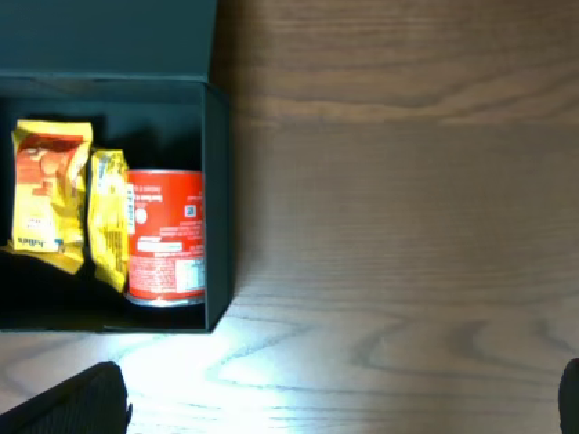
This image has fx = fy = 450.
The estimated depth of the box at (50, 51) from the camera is 11.7 inches.
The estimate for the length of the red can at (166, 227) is 4.0 inches.
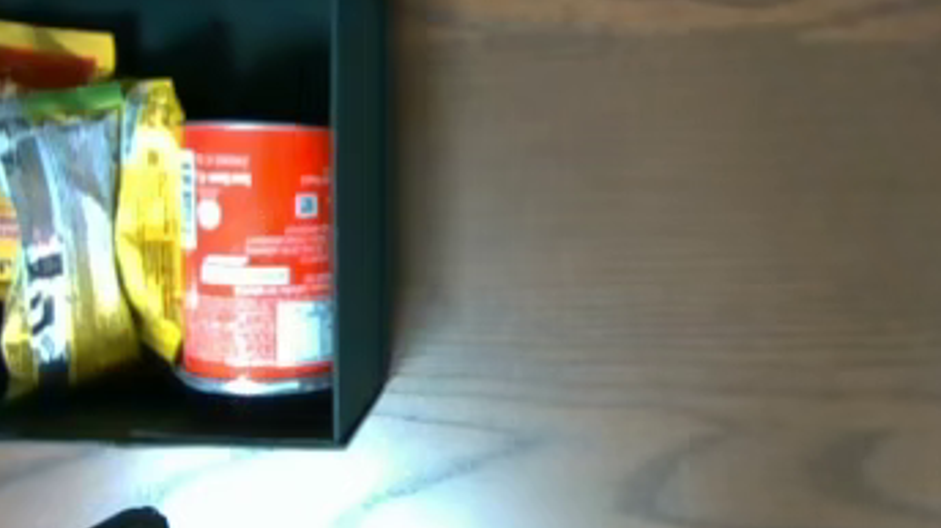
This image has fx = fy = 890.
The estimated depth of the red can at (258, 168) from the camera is 13.0 inches.
